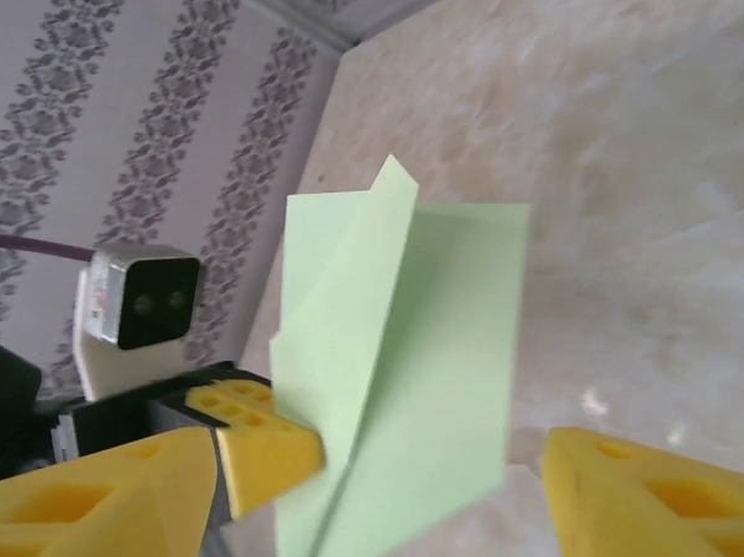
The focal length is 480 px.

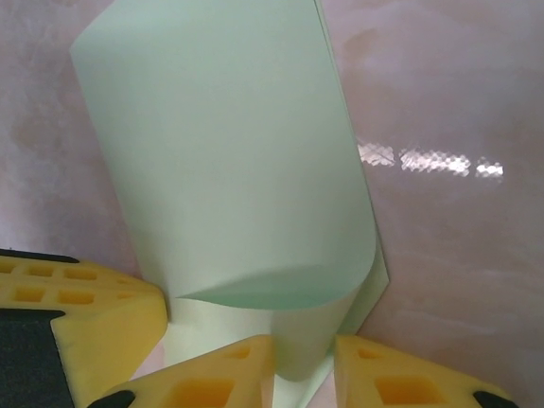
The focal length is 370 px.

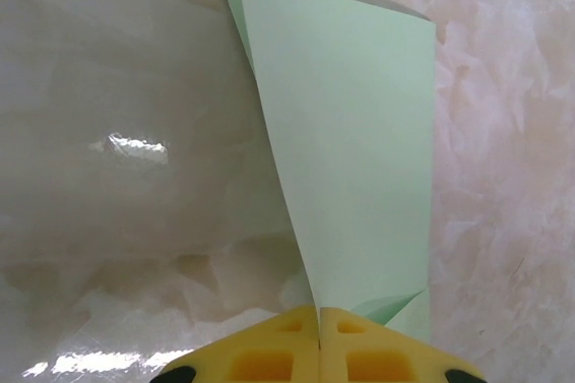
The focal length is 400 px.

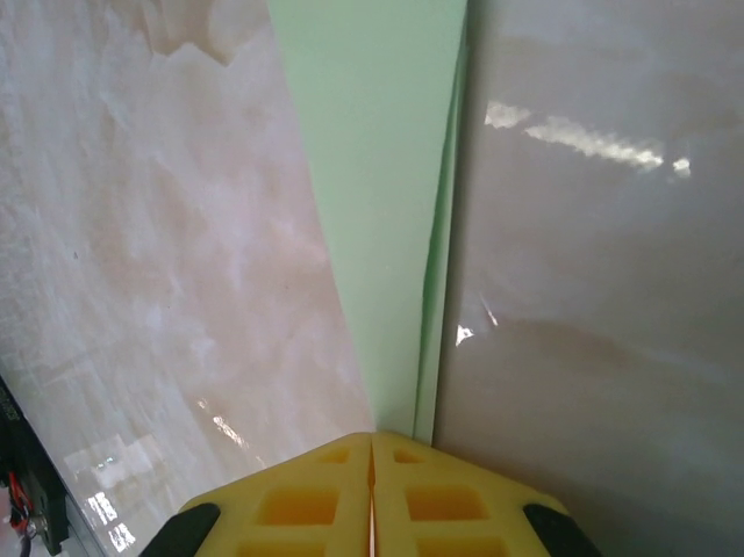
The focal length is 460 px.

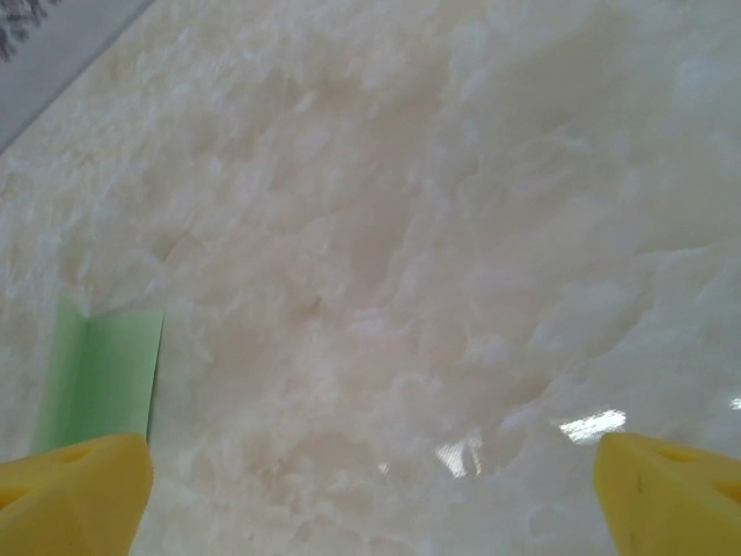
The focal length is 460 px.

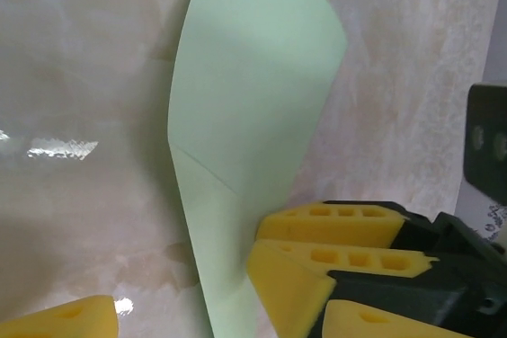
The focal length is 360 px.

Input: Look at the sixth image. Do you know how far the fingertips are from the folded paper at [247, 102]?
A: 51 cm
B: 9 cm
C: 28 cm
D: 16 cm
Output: B: 9 cm
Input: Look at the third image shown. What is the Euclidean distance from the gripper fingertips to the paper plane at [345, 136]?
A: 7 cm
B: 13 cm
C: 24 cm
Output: A: 7 cm
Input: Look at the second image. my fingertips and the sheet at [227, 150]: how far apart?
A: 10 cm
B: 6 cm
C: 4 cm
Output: B: 6 cm
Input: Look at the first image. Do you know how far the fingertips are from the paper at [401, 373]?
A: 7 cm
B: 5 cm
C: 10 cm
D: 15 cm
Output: A: 7 cm
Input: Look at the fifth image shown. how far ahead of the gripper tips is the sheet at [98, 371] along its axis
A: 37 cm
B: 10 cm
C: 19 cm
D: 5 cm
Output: C: 19 cm
